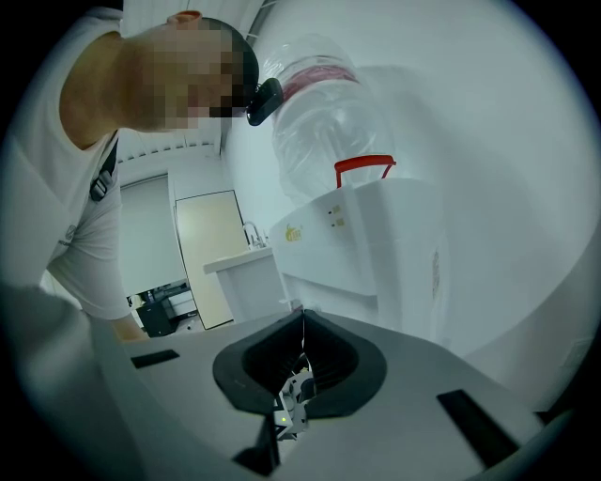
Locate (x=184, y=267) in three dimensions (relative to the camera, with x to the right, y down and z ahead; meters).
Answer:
(-1.420, 0.340, 1.418)

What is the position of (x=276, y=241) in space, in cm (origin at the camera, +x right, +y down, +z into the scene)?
(-5.2, 0.6, 29.0)

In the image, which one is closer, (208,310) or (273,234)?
(273,234)

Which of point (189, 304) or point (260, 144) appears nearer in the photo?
point (260, 144)

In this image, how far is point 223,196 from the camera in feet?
6.212

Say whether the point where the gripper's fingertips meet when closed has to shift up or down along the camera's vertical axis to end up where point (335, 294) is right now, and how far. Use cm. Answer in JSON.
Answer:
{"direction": "down", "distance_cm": 3.6}

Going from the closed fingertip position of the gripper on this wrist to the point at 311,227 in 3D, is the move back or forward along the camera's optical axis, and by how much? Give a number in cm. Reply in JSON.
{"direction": "forward", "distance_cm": 6.3}

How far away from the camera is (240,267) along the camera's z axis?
2.183 feet

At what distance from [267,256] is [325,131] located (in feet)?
2.135

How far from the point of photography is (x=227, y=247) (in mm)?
1712

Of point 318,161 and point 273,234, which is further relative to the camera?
point 273,234

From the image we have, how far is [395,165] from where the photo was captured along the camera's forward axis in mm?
209

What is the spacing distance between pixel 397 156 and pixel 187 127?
2.776 meters

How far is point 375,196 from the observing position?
98 millimetres

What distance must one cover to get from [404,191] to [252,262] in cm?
70.4

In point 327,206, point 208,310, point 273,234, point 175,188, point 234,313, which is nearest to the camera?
point 327,206

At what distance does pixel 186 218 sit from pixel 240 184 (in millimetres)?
894

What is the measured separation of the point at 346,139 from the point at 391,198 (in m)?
0.153

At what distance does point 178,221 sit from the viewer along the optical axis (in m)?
1.525

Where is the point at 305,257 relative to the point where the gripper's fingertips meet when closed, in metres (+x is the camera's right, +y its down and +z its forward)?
(0.012, -0.026, 0.094)

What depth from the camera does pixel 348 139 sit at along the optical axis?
184mm

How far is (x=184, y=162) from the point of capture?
6.176 ft

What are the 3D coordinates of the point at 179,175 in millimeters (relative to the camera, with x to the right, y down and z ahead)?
(-2026, -1065, 1810)

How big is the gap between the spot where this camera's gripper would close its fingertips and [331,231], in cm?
7.9

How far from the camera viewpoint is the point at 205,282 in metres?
1.471

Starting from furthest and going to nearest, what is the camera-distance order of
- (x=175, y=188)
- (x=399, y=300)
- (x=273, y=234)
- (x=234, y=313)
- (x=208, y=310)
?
(x=175, y=188), (x=208, y=310), (x=234, y=313), (x=273, y=234), (x=399, y=300)

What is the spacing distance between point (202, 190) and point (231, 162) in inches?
25.15
